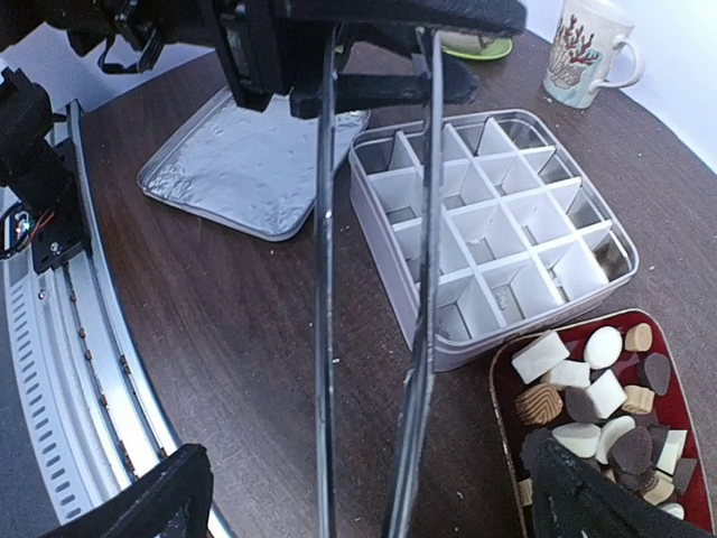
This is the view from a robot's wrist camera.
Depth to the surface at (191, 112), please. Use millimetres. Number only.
391
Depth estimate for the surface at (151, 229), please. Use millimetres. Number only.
307
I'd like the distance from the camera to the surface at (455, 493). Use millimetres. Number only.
210
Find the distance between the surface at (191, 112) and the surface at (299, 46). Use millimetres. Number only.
340
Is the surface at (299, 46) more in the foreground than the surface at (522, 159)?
Yes.
